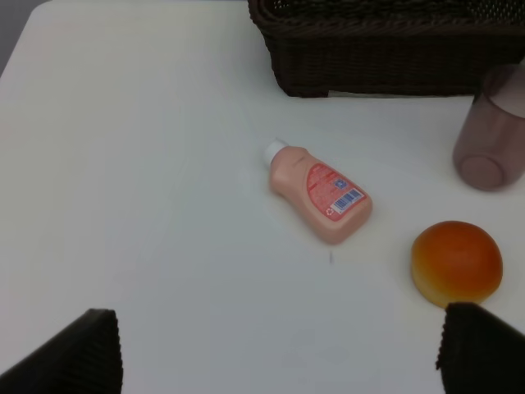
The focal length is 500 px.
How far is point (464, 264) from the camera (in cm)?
36.1
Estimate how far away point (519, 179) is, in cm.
46.1
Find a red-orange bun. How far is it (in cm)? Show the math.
Position in the image: (457, 261)
Endpoints: (411, 269), (501, 256)
Size in pixels = sqrt((501 - 411)**2 + (269 - 256)**2) = 91 px
Physical size ~ 6.5 cm
Depth = focal length * physical size / size in pixels = 500 * 6.5 / 91 = 35.7 cm
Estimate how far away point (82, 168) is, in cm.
47.3
